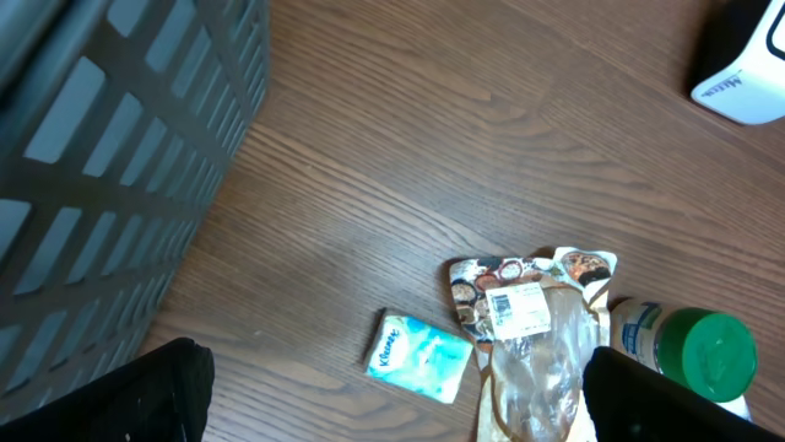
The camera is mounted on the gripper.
[request] Tracing a straight line with your finger from the green-lidded jar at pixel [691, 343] toward the glossy teal tissue pack, do you move left or right? Return JSON.
[reply] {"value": "left"}
[request] Taking min over x of the image's centre point and the green-lidded jar, which would be picked, the centre or the object? Return JSON.
[reply] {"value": "the centre"}
[request] Which border of the image, right or left, is nearer to the grey basket at pixel [88, 116]? Return JSON.
[reply] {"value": "left"}
